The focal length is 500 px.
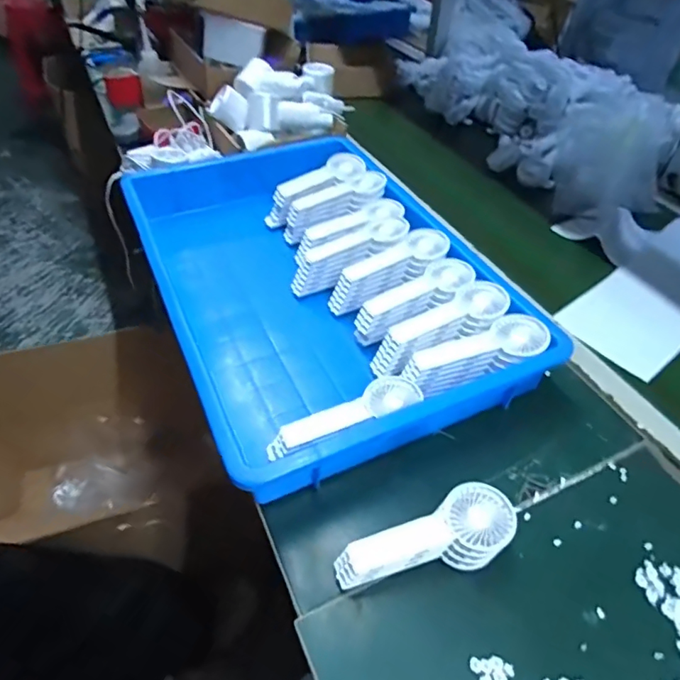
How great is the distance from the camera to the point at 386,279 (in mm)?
628

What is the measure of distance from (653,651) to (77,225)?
247.0cm

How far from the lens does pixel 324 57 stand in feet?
4.14

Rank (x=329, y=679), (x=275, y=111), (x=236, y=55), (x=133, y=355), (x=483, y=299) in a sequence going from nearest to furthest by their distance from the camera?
(x=329, y=679) → (x=483, y=299) → (x=275, y=111) → (x=236, y=55) → (x=133, y=355)

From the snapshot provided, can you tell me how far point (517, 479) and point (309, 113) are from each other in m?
0.71

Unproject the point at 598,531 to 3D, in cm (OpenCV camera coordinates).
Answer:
(24.0, 17.8, 46.2)

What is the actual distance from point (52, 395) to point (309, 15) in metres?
1.28

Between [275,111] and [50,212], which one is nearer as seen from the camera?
[275,111]

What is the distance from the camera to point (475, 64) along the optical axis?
1.18 m

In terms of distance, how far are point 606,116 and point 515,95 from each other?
17.9 centimetres

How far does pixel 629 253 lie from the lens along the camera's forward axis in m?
0.75

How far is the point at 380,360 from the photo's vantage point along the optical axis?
559 millimetres

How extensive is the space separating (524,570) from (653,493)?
16.9 cm

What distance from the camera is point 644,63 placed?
4.158 ft

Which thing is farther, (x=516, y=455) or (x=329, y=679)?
(x=516, y=455)

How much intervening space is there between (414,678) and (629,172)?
836 mm

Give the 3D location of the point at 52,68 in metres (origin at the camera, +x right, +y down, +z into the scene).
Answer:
(-1.257, -1.189, 2.181)

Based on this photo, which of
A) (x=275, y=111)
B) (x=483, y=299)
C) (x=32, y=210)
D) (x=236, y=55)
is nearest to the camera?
(x=483, y=299)

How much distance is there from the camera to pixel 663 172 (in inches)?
36.16

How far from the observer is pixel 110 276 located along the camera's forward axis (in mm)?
1916

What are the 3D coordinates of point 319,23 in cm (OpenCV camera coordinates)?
(-6.1, -95.9, 151.1)

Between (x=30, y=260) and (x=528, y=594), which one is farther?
(x=30, y=260)

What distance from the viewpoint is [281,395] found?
0.56 meters
